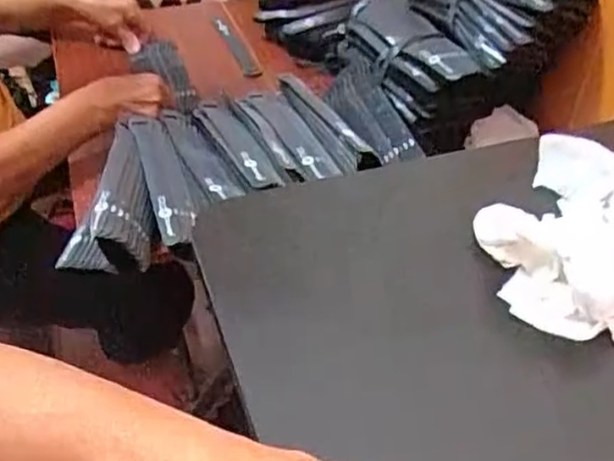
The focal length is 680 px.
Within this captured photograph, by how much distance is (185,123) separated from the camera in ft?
2.72

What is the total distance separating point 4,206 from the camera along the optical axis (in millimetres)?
808

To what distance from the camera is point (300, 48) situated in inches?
40.07

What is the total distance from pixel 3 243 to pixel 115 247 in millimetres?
317

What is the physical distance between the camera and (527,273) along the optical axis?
0.38m

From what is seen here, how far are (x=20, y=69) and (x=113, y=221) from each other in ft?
4.09

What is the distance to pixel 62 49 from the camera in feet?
3.74

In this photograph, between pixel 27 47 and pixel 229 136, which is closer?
pixel 229 136

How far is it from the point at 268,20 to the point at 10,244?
1.735 ft

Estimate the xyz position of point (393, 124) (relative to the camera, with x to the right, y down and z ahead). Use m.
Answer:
(0.101, -0.125, 0.800)

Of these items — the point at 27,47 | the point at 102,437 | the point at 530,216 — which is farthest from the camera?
the point at 27,47

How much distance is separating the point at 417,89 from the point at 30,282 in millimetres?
566

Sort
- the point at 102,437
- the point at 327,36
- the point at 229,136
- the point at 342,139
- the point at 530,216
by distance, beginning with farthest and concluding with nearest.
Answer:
the point at 327,36 → the point at 229,136 → the point at 342,139 → the point at 530,216 → the point at 102,437

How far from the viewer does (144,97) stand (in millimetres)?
801

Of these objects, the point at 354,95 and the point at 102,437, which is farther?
the point at 354,95

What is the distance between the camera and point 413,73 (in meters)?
0.78

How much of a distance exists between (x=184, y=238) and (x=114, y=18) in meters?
0.57

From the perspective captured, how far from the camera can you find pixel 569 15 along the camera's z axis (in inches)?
27.90

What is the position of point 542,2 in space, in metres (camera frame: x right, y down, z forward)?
(0.233, -0.227, 0.681)

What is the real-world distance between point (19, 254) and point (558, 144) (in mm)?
688

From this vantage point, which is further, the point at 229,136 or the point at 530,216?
the point at 229,136

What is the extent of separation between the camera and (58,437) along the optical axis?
0.28 meters

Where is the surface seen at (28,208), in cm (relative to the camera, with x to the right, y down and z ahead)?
(-34.6, -2.7, 82.0)
